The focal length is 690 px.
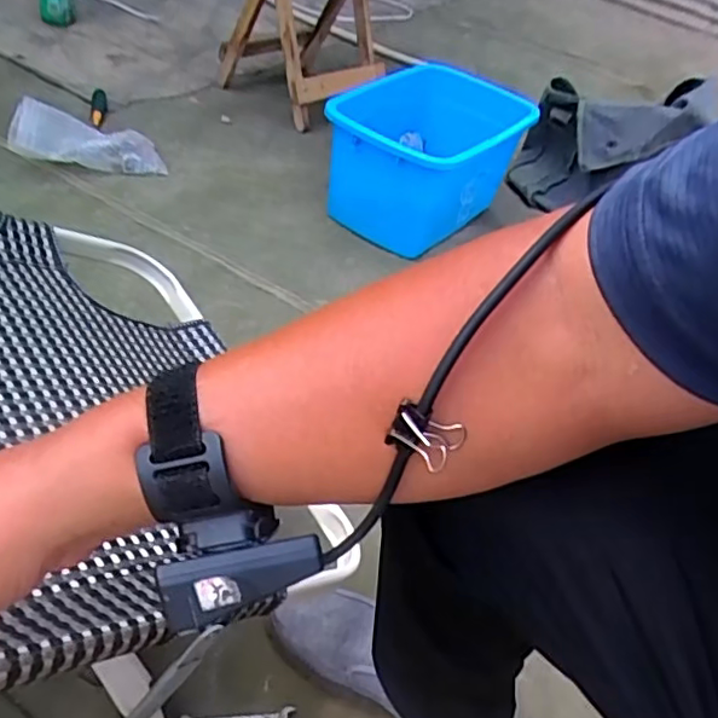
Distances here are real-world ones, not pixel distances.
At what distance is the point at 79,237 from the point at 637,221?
2.311ft

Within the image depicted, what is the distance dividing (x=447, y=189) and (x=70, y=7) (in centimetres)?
124.4

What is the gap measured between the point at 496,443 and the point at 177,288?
0.676m

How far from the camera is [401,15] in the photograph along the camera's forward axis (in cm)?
220.5

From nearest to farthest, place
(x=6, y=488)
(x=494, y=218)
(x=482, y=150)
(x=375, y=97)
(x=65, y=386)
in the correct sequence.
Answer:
(x=6, y=488), (x=65, y=386), (x=482, y=150), (x=375, y=97), (x=494, y=218)

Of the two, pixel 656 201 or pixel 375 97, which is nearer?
pixel 656 201

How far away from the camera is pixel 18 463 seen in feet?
0.859

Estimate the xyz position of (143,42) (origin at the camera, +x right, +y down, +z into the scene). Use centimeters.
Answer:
(-55.6, -80.9, 178.5)

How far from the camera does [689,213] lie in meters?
0.218

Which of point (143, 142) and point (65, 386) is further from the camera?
point (143, 142)

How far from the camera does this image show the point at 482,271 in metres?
0.263

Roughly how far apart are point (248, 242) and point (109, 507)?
0.964m

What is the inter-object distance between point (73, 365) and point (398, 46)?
1753 mm

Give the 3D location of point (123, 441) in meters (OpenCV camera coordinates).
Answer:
(-0.092, 0.032, 0.262)

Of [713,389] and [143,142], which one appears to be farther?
[143,142]

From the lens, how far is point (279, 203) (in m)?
1.323

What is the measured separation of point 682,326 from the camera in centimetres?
22.7

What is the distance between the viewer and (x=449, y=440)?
0.861ft

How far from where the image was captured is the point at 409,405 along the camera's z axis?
255 millimetres

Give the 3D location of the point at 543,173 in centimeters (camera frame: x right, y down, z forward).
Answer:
(36.9, -37.3, 144.7)

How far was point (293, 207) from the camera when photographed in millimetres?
1329

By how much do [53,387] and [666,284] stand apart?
1.752ft

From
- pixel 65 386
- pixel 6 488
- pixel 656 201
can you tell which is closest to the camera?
pixel 656 201
